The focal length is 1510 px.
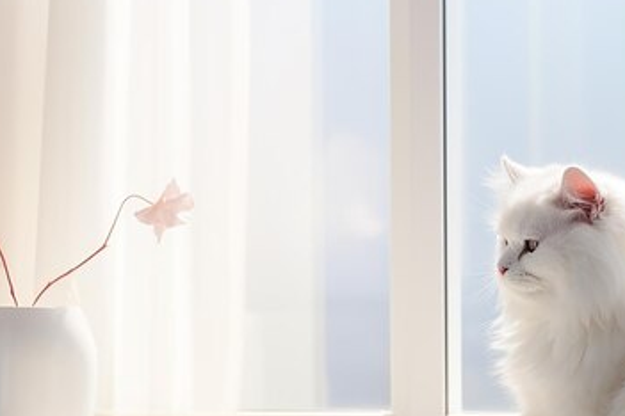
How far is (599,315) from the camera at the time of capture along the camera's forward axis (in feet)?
6.78

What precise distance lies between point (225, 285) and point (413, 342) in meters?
0.34

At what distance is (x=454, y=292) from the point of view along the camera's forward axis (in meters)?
2.64

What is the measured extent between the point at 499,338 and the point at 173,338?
2.08 ft

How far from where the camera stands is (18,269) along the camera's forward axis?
2701mm

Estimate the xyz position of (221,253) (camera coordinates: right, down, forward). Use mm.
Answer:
(-157, 78, 2609)

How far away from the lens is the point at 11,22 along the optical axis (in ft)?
8.83

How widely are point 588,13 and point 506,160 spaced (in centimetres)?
43

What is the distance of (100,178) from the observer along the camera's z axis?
8.70 feet

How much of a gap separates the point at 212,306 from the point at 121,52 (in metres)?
0.48

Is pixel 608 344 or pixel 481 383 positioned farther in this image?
pixel 481 383

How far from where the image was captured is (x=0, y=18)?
2.70 meters

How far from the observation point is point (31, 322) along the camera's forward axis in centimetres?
251

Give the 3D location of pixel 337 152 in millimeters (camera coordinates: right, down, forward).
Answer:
(44, -99, 2660)

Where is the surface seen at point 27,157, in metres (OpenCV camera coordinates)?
(-0.51, -0.09, 2.70)

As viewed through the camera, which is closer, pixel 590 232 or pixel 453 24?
pixel 590 232

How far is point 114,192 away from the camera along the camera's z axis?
2657mm

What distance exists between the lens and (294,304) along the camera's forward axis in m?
2.63

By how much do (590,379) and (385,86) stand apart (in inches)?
31.1

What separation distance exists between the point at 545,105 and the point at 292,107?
1.45 feet

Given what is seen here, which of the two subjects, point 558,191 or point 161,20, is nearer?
point 558,191
